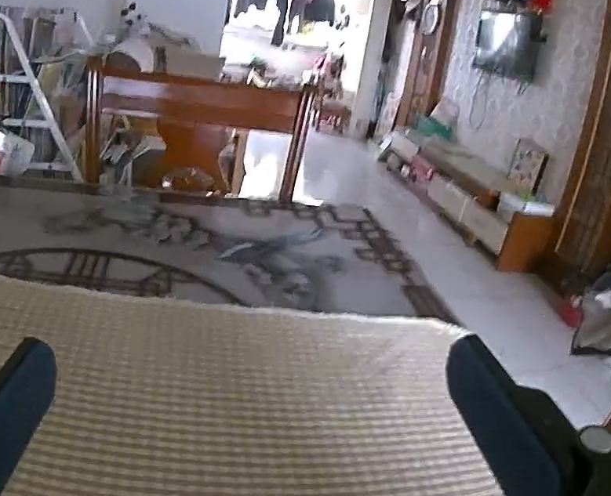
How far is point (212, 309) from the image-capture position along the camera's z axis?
505 mm

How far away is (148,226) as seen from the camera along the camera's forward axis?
661mm

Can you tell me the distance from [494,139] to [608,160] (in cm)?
114.9

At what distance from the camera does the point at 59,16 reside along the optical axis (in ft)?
4.38

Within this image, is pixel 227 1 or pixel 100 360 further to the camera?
pixel 227 1

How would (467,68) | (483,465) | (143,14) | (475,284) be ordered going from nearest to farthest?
(483,465)
(475,284)
(143,14)
(467,68)

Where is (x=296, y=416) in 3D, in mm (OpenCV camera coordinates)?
(-6, 143, 393)

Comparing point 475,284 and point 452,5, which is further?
point 452,5

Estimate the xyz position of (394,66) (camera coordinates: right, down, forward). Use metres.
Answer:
(0.972, -1.885, 4.770)

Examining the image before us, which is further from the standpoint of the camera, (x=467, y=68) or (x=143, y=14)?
(x=467, y=68)

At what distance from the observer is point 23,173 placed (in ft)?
3.30

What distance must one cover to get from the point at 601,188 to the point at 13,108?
265.0cm

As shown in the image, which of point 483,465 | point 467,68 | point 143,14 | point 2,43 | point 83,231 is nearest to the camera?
point 483,465

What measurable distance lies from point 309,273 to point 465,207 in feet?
8.49

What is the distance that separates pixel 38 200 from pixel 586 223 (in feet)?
8.57

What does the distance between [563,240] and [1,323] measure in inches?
109.89

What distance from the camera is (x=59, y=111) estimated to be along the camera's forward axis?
115.2 cm

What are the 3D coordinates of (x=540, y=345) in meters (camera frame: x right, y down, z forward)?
(1.074, 0.457, 1.994)

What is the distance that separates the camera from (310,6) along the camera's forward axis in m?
4.90

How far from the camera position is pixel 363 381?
44.9 cm

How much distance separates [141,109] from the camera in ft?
2.55

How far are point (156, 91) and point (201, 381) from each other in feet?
1.83

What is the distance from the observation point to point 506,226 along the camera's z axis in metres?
2.59
